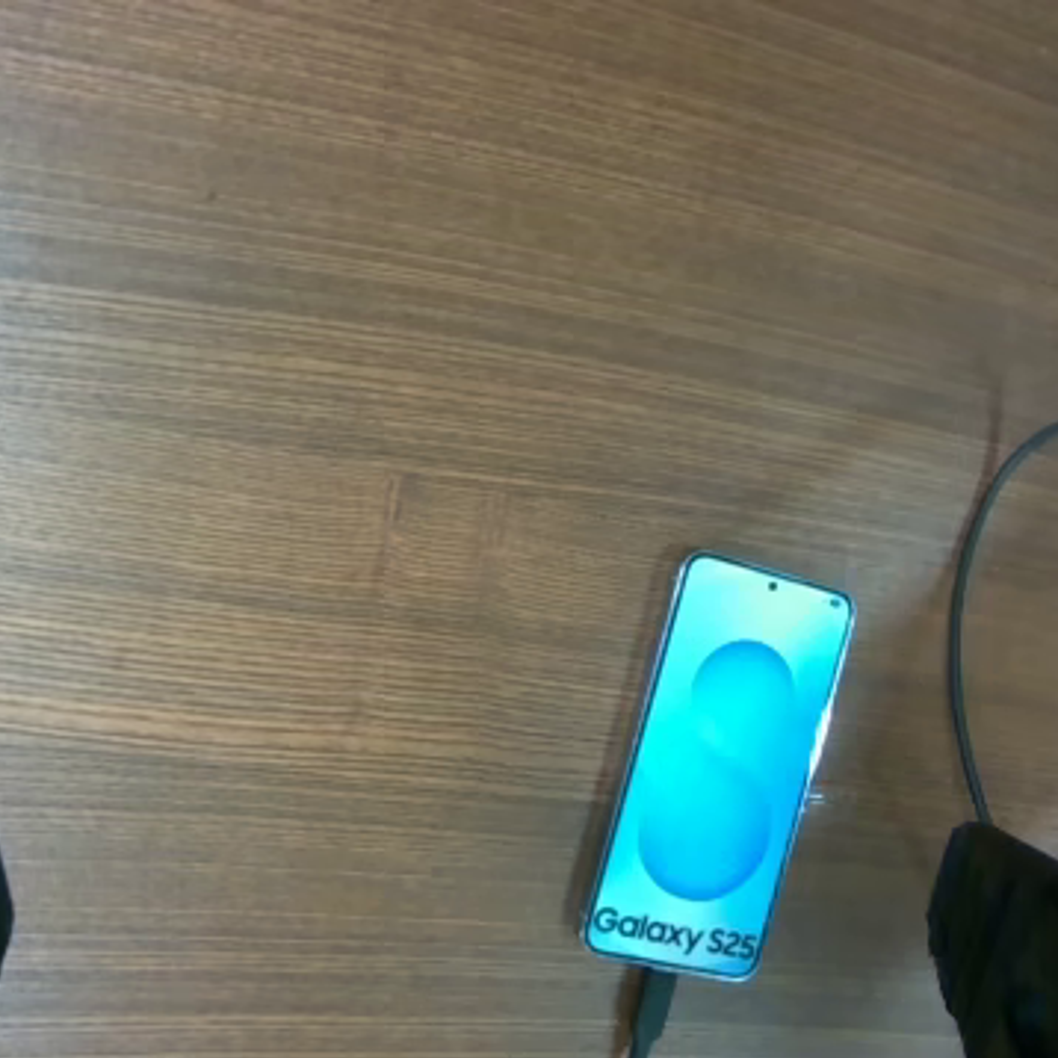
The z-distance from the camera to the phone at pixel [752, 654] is 34.1 cm.
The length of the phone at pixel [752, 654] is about 14.5 cm.
